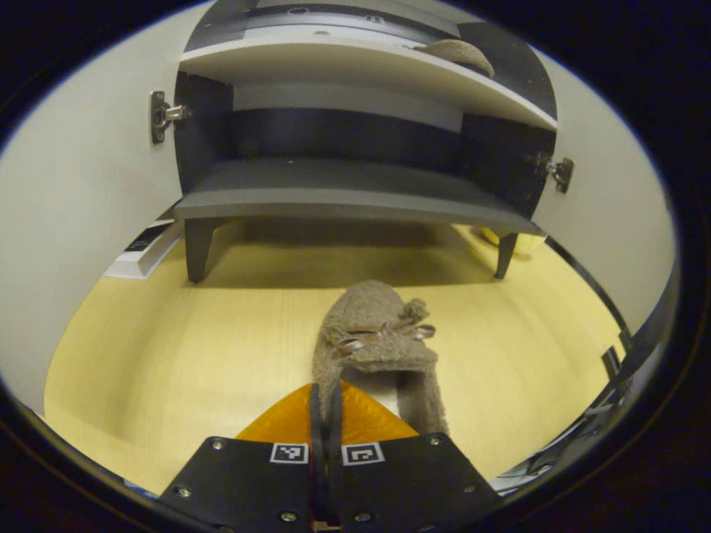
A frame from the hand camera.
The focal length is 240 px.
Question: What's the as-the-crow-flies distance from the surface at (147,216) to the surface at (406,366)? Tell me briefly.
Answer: The distance of the surface at (147,216) from the surface at (406,366) is about 22 centimetres.

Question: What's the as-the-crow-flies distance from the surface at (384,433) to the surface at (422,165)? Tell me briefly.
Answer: The distance of the surface at (384,433) from the surface at (422,165) is about 50 centimetres.

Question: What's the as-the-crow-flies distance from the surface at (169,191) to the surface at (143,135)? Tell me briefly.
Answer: The distance of the surface at (169,191) from the surface at (143,135) is about 7 centimetres.

